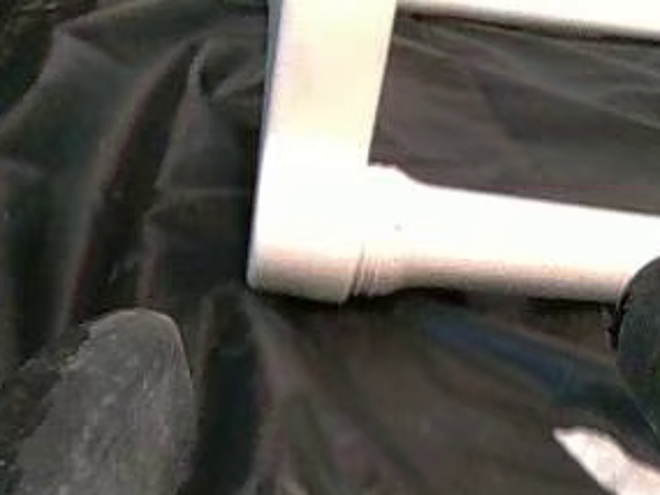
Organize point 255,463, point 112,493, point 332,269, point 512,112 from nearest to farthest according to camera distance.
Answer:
1. point 112,493
2. point 255,463
3. point 332,269
4. point 512,112

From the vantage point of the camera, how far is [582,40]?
0.753m

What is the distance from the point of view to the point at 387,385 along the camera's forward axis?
0.302 meters

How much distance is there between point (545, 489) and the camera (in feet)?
0.885

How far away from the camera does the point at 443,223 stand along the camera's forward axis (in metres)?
0.347

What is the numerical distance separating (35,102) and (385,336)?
250 mm

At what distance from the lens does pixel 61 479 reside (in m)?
0.068

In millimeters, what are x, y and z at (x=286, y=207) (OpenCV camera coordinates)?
(-15, -14, 326)

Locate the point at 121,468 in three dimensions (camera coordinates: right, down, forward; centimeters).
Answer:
(-1.7, 1.8, 7.8)

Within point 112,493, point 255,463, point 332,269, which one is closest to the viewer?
point 112,493

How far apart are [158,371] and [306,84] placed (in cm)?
23.8

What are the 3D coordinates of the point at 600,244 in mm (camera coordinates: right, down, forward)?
(104, -1, 359)

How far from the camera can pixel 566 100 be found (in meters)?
0.600

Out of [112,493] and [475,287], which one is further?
[475,287]

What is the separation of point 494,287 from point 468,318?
19mm

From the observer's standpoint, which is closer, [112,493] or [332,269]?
[112,493]

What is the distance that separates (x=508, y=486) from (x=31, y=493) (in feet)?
0.725

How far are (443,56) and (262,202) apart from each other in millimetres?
373

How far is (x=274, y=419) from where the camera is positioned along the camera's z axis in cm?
27.6

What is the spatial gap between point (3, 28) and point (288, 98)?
395mm

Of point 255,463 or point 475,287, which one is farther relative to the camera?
point 475,287

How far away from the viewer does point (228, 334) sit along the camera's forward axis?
317mm

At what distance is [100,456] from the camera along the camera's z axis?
0.073 meters
